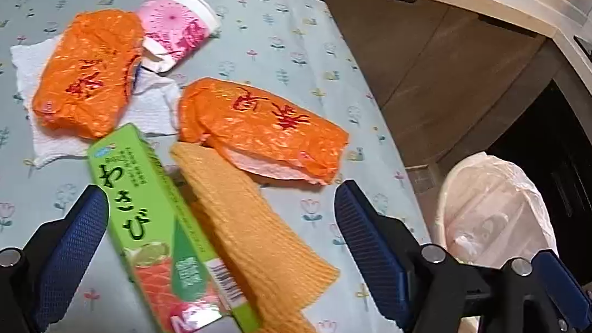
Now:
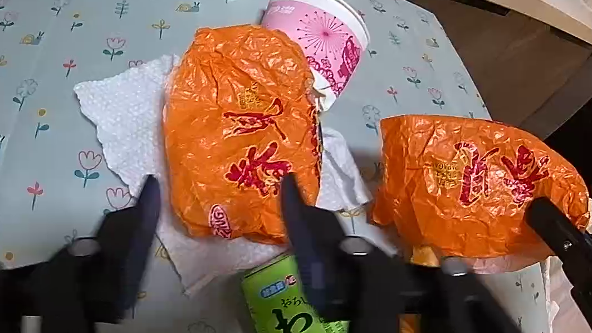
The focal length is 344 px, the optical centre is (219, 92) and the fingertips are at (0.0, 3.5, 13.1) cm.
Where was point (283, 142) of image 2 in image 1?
[104, 72]
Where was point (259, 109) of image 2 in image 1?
[101, 57]
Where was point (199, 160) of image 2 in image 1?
[51, 81]
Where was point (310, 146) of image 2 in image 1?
[121, 75]
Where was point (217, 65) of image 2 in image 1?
[84, 33]
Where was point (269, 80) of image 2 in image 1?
[113, 41]
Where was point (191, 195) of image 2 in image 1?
[38, 97]
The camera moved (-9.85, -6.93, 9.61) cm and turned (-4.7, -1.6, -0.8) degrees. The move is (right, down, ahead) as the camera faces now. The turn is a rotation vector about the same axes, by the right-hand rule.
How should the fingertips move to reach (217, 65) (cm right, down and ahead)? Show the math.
In image 1: (84, 33)
Lens distortion: too large to triangulate
Depth by eye ≈ 19.3 cm
Right of the camera = (x − centre x) × depth ÷ focal length = (217 − 219) × 19.3 ÷ 344 = -0.1 cm
Down from the camera = (y − centre y) × depth ÷ focal length = (65 − 92) × 19.3 ÷ 344 = -1.5 cm
Offset = (right, down, depth) − fingertips = (-0.1, -1.5, 19.3) − (0.0, 3.5, 13.1) = (-0.1, -5.0, 6.2) cm
Would the fingertips close on that exact spot? no
